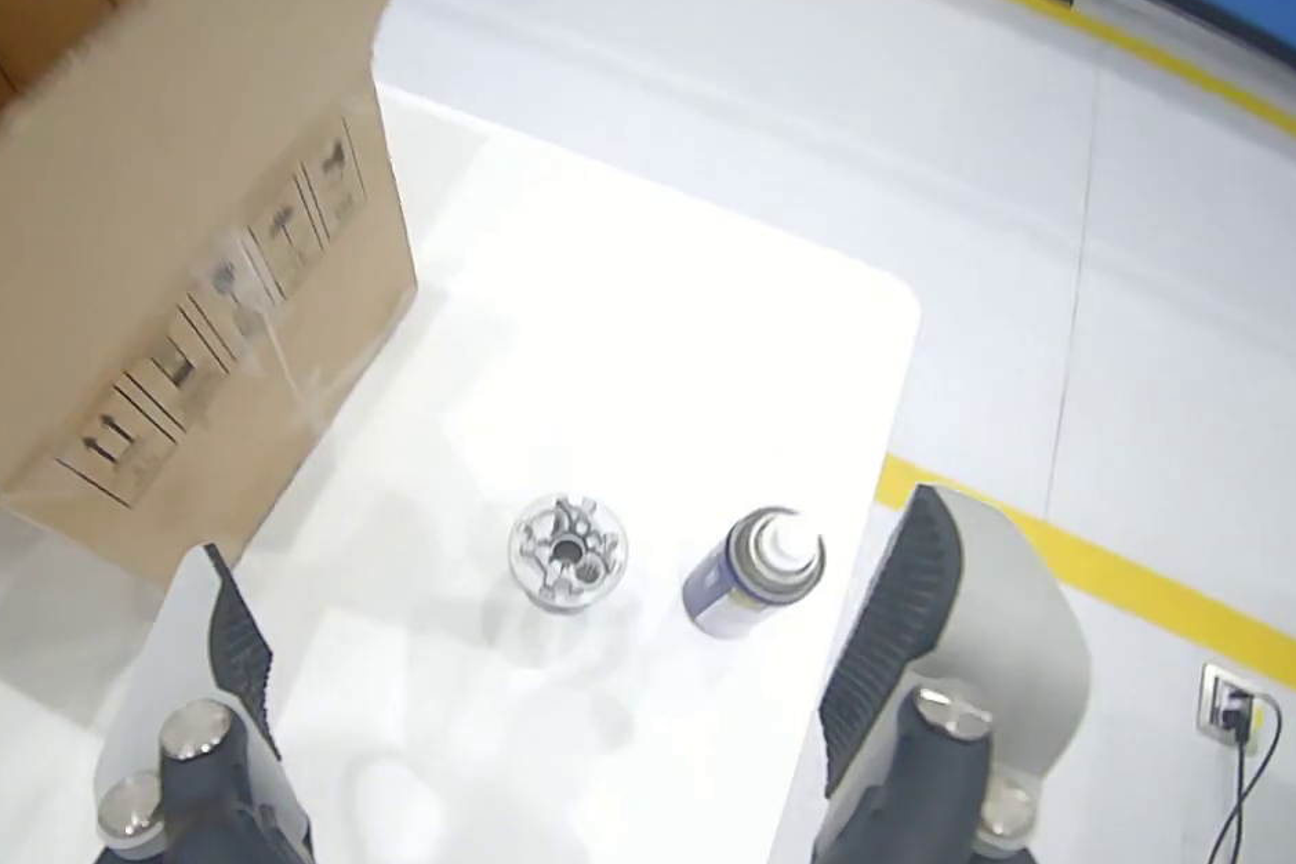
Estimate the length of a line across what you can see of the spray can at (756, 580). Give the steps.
Real span ≈ 3.9 cm
Edges: (727, 536), (776, 609)
Span in the image = √((776 − 727)² + (609 − 536)²) = 88 px
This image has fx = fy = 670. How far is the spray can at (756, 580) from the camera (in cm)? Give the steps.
Depth = focal length × real span ÷ span in the image = 670 × 3.9 ÷ 88 = 29.7 cm
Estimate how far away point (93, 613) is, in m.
0.358
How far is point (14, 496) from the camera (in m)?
0.220
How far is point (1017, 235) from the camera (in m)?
1.367
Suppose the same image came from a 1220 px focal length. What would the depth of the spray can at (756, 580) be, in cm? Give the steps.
Depth = focal length × real span ÷ span in the image = 1220 × 3.9 ÷ 88 = 54.1 cm
